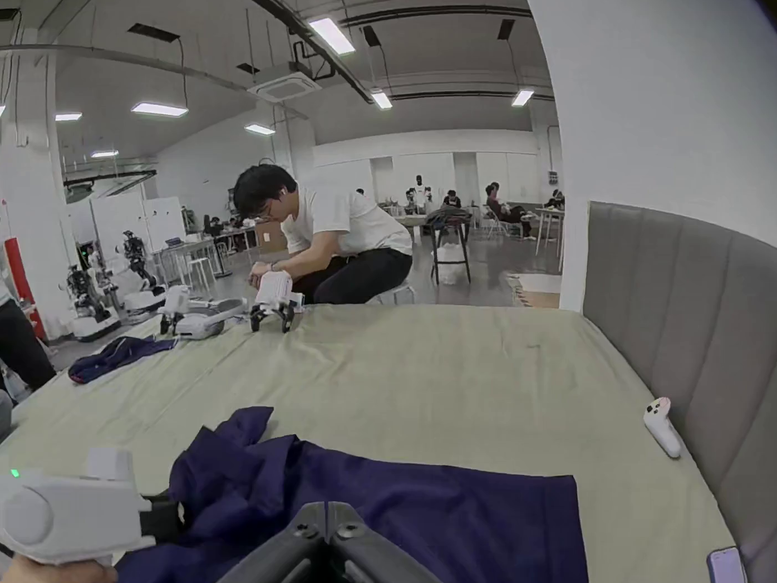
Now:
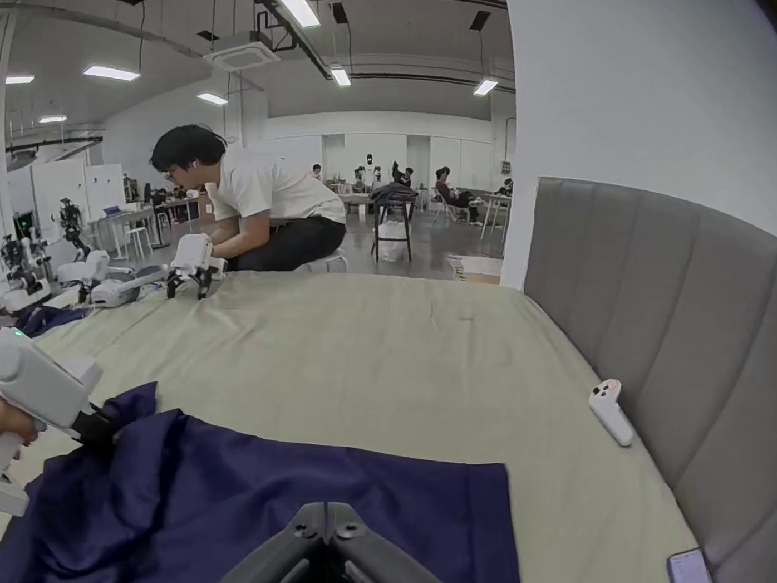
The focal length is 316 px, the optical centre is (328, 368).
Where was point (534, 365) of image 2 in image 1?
[595, 387]
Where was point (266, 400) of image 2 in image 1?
[367, 427]
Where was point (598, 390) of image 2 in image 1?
[650, 408]
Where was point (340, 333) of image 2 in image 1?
[424, 365]
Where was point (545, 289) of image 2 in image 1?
[602, 312]
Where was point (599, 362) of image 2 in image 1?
[653, 381]
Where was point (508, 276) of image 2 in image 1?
[567, 297]
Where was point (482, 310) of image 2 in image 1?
[547, 336]
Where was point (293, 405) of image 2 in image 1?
[392, 431]
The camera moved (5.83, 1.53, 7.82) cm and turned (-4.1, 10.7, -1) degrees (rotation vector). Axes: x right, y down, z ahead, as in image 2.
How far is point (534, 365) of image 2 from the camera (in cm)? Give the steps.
In image 1: (595, 387)
Lens distortion: too large to triangulate
Depth ~ 52.8 cm
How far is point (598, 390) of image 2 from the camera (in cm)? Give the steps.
In image 1: (650, 408)
Lens distortion: too large to triangulate
Depth ~ 41.0 cm
